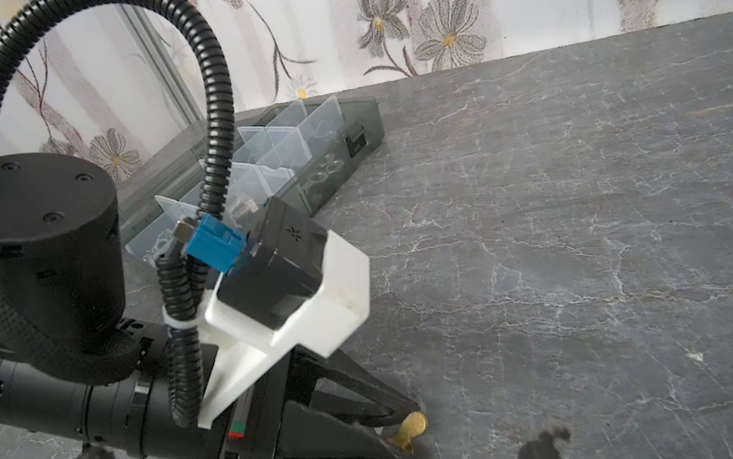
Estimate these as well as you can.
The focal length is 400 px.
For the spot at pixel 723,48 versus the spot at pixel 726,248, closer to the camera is the spot at pixel 726,248.
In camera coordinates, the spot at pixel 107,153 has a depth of 71.8 cm.
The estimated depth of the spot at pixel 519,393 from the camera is 23.5 cm.
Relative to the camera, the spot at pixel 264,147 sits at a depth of 50.8 cm.
